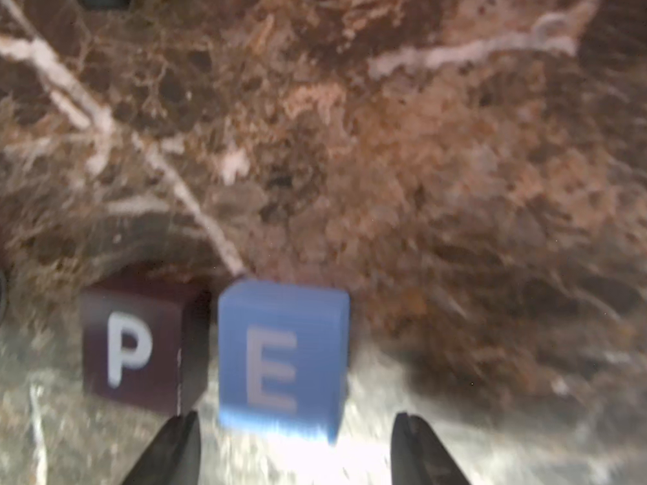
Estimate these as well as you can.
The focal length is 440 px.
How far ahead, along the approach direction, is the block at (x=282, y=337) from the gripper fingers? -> I'd say 13 millimetres.
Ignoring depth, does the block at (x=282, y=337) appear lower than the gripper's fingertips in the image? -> No.
